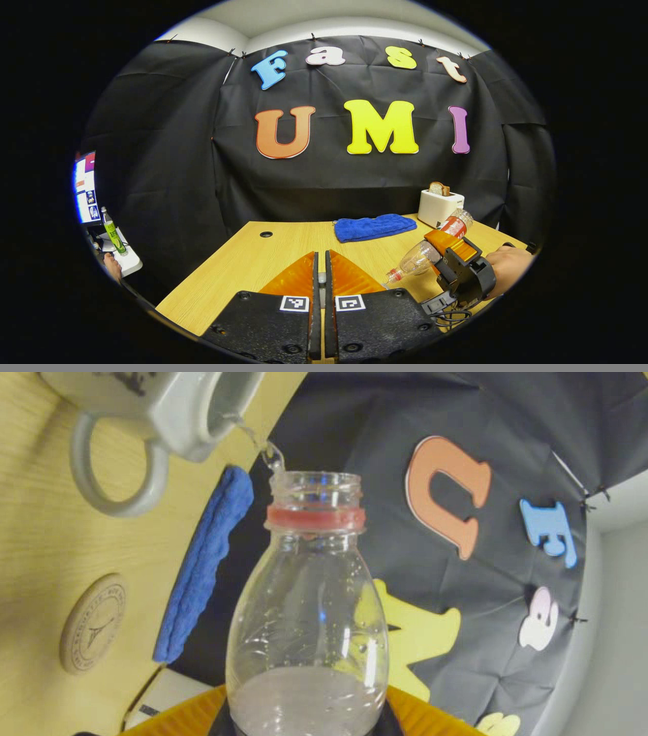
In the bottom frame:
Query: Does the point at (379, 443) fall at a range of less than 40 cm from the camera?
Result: No
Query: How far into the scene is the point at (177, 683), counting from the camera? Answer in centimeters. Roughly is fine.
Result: About 50 cm
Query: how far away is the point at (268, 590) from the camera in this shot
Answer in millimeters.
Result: About 102 mm
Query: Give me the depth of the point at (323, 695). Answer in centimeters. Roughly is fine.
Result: About 9 cm
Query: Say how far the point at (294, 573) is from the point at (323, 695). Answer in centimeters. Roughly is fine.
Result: About 5 cm
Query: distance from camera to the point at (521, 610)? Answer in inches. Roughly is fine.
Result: About 35 in
